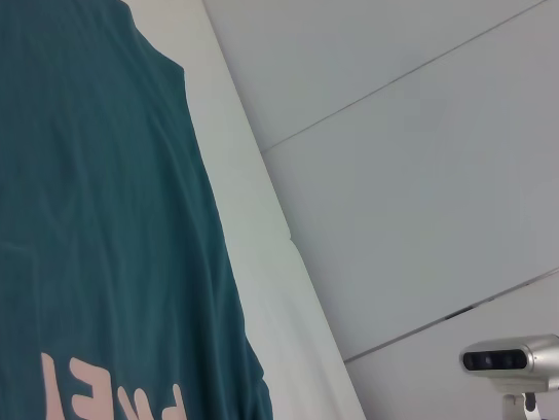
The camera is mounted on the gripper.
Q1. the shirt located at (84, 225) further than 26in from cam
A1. no

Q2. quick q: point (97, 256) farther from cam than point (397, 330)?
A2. no

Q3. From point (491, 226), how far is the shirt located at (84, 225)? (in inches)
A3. Between point (491, 226) and the shirt located at (84, 225), the distance is 26in.

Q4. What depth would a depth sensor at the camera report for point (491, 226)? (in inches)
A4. Looking through the camera, point (491, 226) is about 35in away.

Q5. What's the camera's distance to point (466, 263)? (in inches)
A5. The z-distance from the camera to point (466, 263) is 35in.

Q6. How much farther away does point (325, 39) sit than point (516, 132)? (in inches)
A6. Compared with point (516, 132), point (325, 39) is farther from the lens by 6in.

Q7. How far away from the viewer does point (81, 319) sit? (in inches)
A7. In camera coordinates, point (81, 319) has a depth of 14in.

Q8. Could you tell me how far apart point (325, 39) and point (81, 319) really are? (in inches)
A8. The straight-line distance between point (325, 39) and point (81, 319) is 33in.

